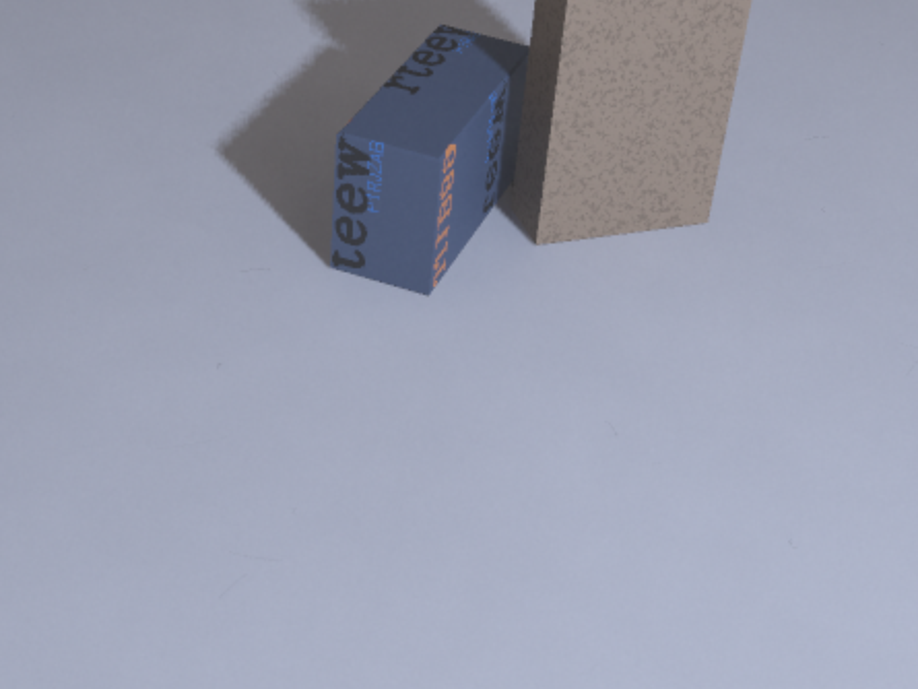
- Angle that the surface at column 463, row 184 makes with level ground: 90°
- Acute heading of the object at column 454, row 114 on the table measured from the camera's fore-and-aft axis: 17°
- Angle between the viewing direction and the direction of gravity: 54°
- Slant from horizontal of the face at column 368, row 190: 90°
